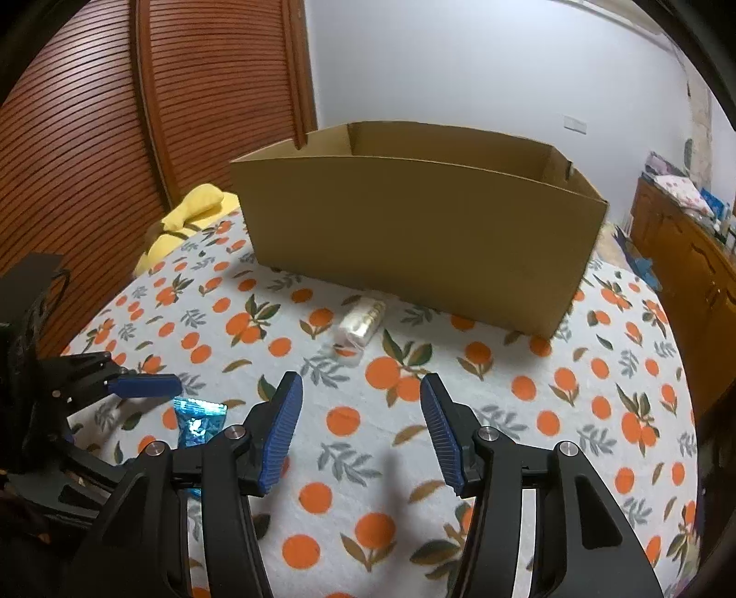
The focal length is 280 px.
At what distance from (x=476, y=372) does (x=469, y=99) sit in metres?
1.98

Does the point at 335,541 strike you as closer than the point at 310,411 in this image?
Yes

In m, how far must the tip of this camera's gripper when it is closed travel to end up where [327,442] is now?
0.06

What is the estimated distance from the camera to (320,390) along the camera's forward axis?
18.1 centimetres

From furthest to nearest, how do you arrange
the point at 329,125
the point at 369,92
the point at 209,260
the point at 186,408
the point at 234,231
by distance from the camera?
the point at 329,125
the point at 369,92
the point at 234,231
the point at 209,260
the point at 186,408

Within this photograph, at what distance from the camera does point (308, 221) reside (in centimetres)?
22.5

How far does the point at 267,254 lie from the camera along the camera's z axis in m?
0.28

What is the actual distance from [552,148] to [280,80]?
3.671 feet

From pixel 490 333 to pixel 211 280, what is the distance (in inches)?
11.26

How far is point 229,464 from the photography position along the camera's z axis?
0.06 meters

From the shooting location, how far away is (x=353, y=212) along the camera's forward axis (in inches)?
7.84

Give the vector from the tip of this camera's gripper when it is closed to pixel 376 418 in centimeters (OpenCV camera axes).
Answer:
(0.8, 3.3, 3.4)

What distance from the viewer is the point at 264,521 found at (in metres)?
0.12

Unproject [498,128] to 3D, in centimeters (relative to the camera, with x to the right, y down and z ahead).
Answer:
(92.3, -118.0, 145.5)

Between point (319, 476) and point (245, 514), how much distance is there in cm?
9.8

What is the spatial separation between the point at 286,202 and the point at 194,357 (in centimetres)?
15.1

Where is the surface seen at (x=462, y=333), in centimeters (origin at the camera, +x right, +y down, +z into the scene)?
(7.9, 2.2, 20.8)

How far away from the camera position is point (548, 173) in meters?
0.26

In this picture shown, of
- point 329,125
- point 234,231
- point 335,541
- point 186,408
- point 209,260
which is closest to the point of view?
point 335,541

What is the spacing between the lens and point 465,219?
16.3 cm

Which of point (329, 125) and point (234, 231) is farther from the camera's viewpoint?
point (329, 125)

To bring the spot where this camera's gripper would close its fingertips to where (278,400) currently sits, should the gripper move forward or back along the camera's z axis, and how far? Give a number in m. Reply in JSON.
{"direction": "back", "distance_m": 0.034}

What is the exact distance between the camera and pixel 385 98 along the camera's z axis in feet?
5.38

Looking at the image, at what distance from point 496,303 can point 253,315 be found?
0.20 m

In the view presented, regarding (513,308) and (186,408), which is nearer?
(186,408)

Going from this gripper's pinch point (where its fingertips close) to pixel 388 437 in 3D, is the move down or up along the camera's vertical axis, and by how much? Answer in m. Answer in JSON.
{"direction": "down", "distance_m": 0.041}

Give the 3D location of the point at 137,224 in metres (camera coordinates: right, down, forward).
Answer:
(-0.651, -0.236, 0.615)
